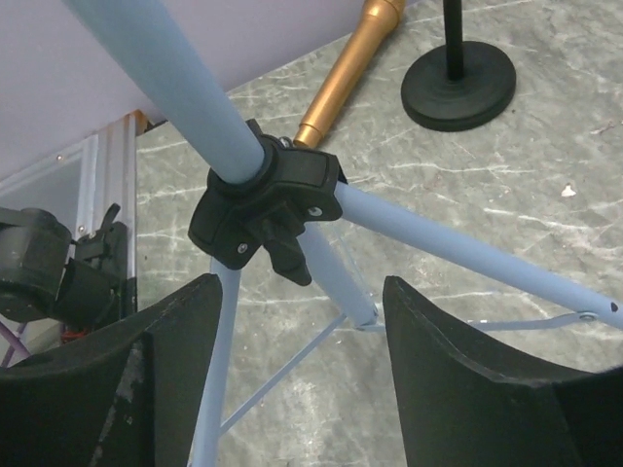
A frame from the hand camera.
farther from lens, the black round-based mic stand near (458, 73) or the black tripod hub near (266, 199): black round-based mic stand
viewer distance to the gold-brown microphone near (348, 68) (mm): 476
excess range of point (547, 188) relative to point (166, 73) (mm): 249
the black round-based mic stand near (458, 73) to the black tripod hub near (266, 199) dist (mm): 349
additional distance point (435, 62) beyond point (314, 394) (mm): 96
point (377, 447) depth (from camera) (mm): 317
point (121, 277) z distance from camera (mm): 475
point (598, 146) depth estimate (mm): 365
